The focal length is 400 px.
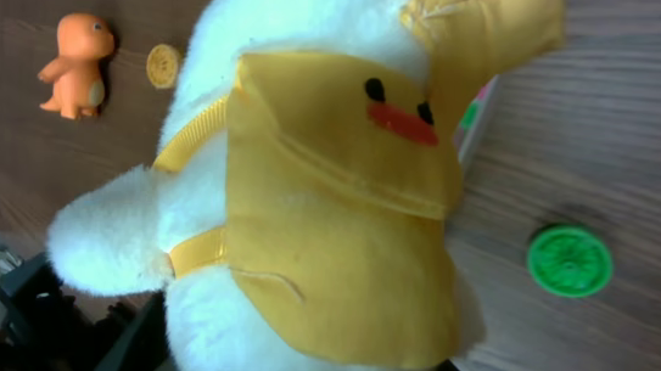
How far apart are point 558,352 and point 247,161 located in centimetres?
35.0

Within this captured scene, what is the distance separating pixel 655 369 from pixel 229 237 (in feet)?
1.19

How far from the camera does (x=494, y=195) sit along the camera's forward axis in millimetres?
334

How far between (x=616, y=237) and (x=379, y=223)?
1.006 feet

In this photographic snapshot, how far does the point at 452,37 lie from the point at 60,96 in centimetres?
57.9

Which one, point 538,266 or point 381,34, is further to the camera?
point 538,266

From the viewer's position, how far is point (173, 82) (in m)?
0.46

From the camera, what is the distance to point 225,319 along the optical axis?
63mm

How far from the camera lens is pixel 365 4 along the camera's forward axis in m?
0.08

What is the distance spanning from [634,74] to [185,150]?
1.071ft

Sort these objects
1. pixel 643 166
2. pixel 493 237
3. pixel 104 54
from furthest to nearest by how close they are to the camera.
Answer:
1. pixel 104 54
2. pixel 493 237
3. pixel 643 166

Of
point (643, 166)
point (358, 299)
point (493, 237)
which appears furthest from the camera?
point (493, 237)

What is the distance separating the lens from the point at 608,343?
0.31 metres

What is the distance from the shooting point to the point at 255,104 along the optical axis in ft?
0.23

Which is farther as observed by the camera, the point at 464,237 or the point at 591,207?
the point at 464,237

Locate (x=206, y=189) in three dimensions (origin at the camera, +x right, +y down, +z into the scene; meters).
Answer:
(-0.022, 0.001, 0.070)

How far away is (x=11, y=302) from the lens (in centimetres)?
30.2

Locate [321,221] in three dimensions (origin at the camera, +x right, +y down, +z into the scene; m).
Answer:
(-0.002, 0.006, 0.068)

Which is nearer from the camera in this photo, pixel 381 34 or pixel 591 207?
pixel 381 34

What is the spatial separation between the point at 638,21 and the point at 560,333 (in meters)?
0.24

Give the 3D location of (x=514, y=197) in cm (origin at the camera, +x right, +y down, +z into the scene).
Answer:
(14.7, 1.0, 32.8)

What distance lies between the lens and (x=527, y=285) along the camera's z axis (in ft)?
1.08

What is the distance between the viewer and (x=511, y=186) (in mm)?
328
